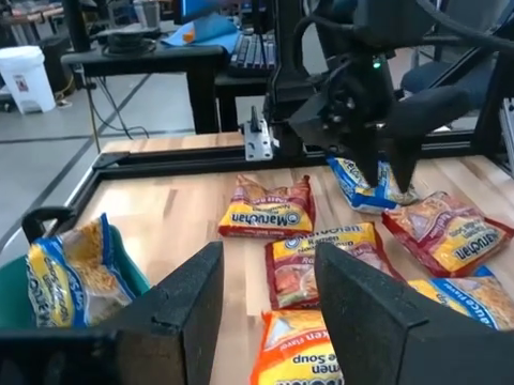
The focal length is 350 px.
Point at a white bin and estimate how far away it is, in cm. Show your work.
Pixel: (25, 77)
Edges: (6, 84), (46, 74)
Size in the image = √((46 - 6)² + (84 - 74)²) = 41 px
Actual size ≈ 42.4 cm
Distance = focal length × actual size / size in the image = 350 × 42.4 / 41 = 362.0 cm
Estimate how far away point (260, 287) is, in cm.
42.1
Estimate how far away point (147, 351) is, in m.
0.04
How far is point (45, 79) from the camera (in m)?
3.48
